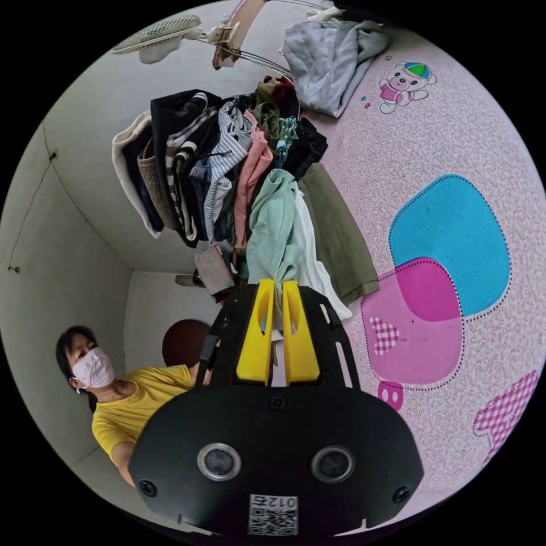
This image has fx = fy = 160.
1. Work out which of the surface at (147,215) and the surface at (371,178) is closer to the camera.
The surface at (371,178)
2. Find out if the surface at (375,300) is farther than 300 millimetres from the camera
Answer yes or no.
No
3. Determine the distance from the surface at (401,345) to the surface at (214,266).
2779 millimetres
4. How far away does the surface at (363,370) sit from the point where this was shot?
215 millimetres
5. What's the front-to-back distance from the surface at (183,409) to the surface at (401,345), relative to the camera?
123 millimetres
